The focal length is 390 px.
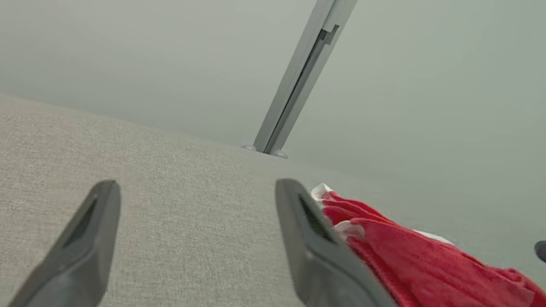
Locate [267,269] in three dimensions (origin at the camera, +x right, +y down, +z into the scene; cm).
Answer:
(-0.4, 8.1, 27.3)

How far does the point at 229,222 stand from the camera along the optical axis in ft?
0.996

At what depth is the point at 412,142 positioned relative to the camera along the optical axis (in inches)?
34.62

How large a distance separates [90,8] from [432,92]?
2.141ft

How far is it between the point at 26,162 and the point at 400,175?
797mm

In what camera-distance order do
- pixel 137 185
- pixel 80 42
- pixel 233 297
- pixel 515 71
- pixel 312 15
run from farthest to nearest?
pixel 515 71
pixel 312 15
pixel 80 42
pixel 137 185
pixel 233 297

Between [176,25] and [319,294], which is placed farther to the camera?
[176,25]

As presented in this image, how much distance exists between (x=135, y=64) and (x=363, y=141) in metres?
0.486

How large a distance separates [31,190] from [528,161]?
1.038 m

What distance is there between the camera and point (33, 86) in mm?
612

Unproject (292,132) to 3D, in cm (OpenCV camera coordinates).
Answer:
(3.7, -4.1, 80.7)

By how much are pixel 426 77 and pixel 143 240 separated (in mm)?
705

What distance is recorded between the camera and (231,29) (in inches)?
26.02

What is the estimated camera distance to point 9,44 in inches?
22.46

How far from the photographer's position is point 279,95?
74.9cm

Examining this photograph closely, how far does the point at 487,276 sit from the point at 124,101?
59.2cm

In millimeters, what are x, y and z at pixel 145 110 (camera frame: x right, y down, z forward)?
(-232, -79, 690)

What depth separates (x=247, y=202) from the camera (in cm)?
34.2

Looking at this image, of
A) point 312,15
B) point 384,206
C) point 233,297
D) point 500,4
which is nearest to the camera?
point 233,297

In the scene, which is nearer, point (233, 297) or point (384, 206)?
point (233, 297)

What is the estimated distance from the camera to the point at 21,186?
24.2 cm

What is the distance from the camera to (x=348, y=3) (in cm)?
70.3

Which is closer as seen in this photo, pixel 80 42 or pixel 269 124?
pixel 80 42
